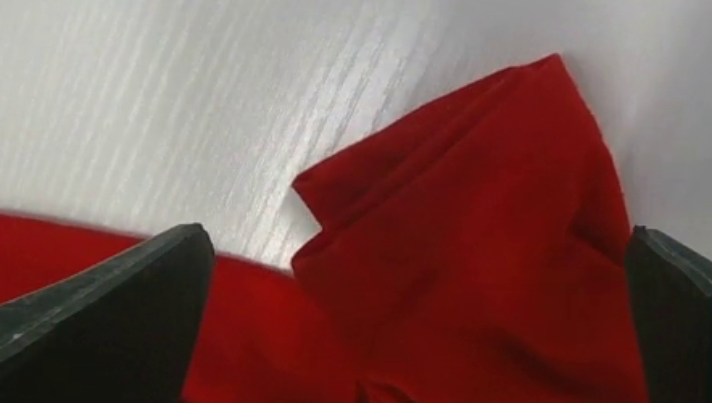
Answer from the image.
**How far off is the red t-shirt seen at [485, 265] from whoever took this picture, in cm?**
The depth is 15.8 centimetres.

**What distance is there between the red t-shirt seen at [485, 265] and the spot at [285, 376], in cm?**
It comes to 6.2 centimetres.

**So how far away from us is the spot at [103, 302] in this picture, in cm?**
11.1 centimetres, roughly.

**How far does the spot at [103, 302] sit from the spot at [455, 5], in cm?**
Roughly 9.7 centimetres in a straight line.

